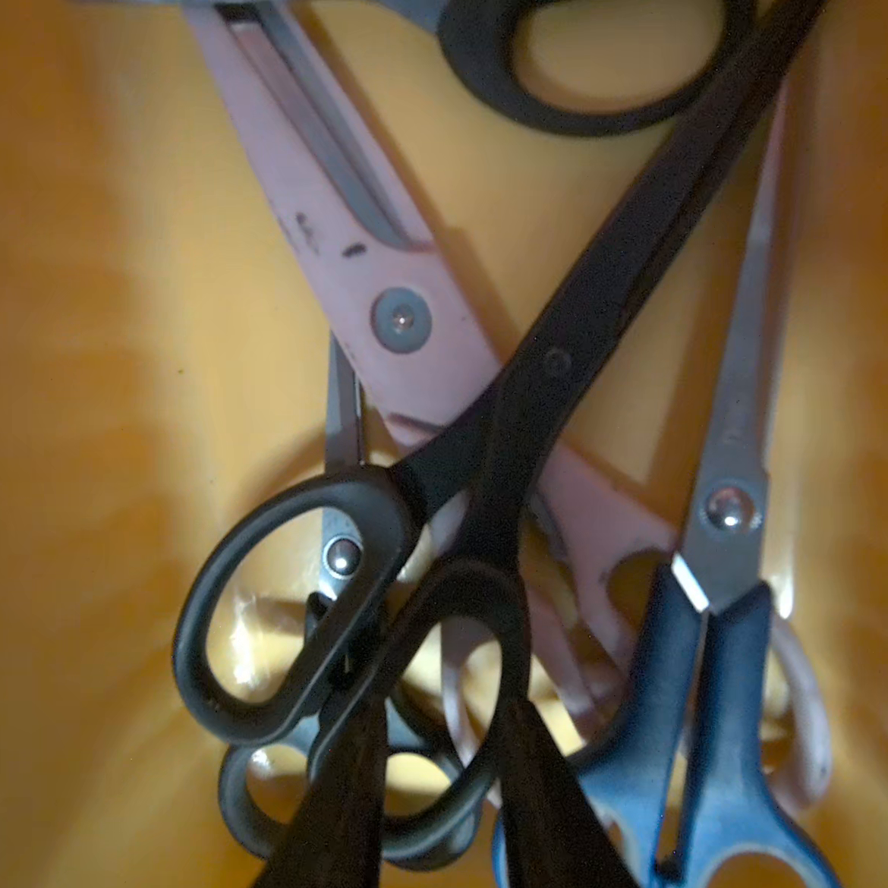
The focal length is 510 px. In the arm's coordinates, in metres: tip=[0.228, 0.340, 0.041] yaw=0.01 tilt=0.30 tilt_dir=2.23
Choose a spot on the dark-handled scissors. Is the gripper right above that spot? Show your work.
Dark-handled scissors: at (467, 29)
Going straight down, the gripper lands at: (453, 679)
Error right in the picture ≈ 0.000 m
Error up in the picture ≈ 0.117 m
Picture right, in the arm's axes = (cos(yaw), sin(yaw)) = (cos(0.01), sin(0.01)) = (1.000, 0.010)
Picture up, in the arm's axes = (-sin(yaw), cos(yaw)) = (-0.010, 1.000)
Move = error right × picture right + error up × picture up = 0.000 × (1.000, 0.010) + 0.117 × (-0.010, 1.000) = (-0.001, 0.117) m
Target = tip + move = (0.228, 0.340) + (-0.001, 0.117) = (0.227, 0.457) m
Distance to move = √((-0.001)² + 0.117²) = 0.117 m
Lined up (within 0.02 m)? 0.117 ≥ 0.02, so no
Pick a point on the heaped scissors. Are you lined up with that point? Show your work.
Heaped scissors: at (482, 456)
Going straight down, the gripper lands at: (453, 679)
Error right in the picture ≈ 0.005 m
Error up in the picture ≈ 0.047 m
Picture right, in the arm's axes = (cos(yaw), sin(yaw)) = (cos(0.01), sin(0.01)) = (1.000, 0.010)
Picture up, in the arm's axes = (-sin(yaw), cos(yaw)) = (-0.010, 1.000)
Move = error right × picture right + error up × picture up = 0.005 × (1.000, 0.010) + 0.047 × (-0.010, 1.000) = (0.005, 0.047) m
Target = tip + move = (0.228, 0.340) + (0.005, 0.047) = (0.233, 0.387) m
Distance to move = √(0.005² + 0.047²) = 0.047 m
Lined up (within 0.02 m)? 0.047 ≥ 0.02, so no
